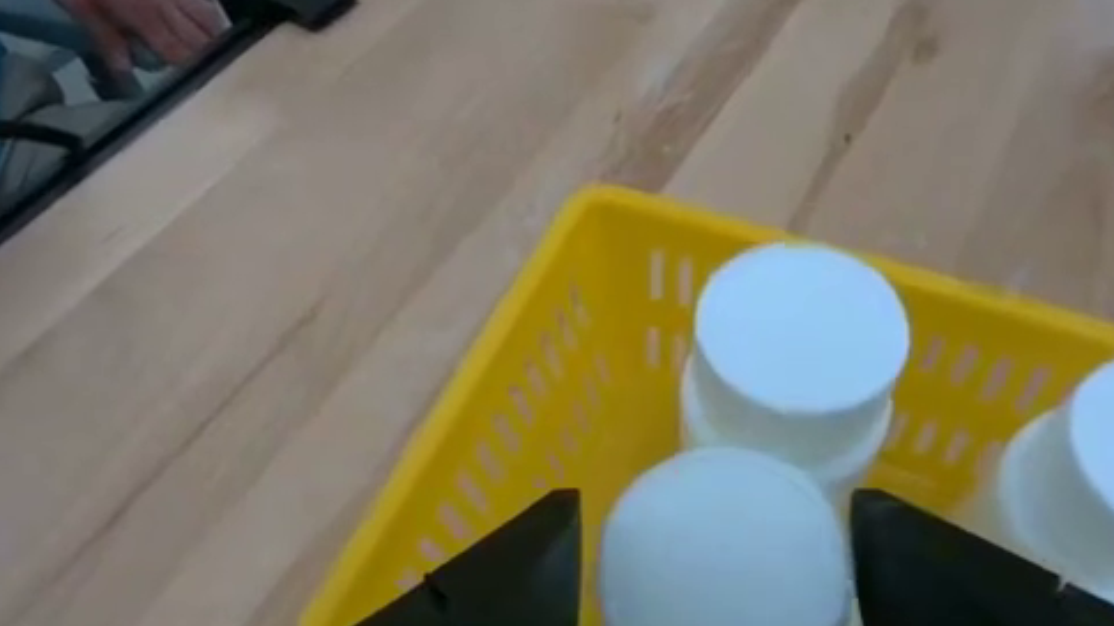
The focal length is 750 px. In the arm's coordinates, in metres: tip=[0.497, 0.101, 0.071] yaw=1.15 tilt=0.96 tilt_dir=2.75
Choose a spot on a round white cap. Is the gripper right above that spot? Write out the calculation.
Round white cap: pixel (726, 574)
Where the gripper would land: (713, 517)
Offset right in the picture ~ 0.001 m
Offset up in the picture ~ -0.009 m
Picture right, in the arm's axes = (cos(yaw), sin(yaw)) = (cos(1.15), sin(1.15)) = (0.408, 0.913)
Picture up, in the arm's axes = (-sin(yaw), cos(yaw)) = (-0.913, 0.408)
Move = offset right * picture right + offset up * picture up = 0.001 * (0.408, 0.913) + (-0.009) * (-0.913, 0.408) = (0.009, -0.003) m
Goal = tip + move = (0.497, 0.101) + (0.009, -0.003) = (0.506, 0.098) m
Length of the move = sqrt(0.009**2 + (-0.003)**2) = 0.009 m
Lined up (within 0.02 m)? 0.009 < 0.02, so yes
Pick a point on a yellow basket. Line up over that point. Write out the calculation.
Yellow basket: pixel (553, 417)
Where the gripper would land: (713, 517)
Offset right in the picture ~ -0.033 m
Offset up in the picture ~ 0.046 m
Picture right, in the arm's axes = (cos(yaw), sin(yaw)) = (cos(1.15), sin(1.15)) = (0.408, 0.913)
Picture up, in the arm's axes = (-sin(yaw), cos(yaw)) = (-0.913, 0.408)
Move = offset right * picture right + offset up * picture up = -0.033 * (0.408, 0.913) + 0.046 * (-0.913, 0.408) = (-0.055, -0.011) m
Goal = tip + move = (0.497, 0.101) + (-0.055, -0.011) = (0.442, 0.090) m
Length of the move = sqrt((-0.055)**2 + (-0.011)**2) = 0.056 m
Lined up before the move (within 0.02 m)? 0.056 >= 0.02, so no
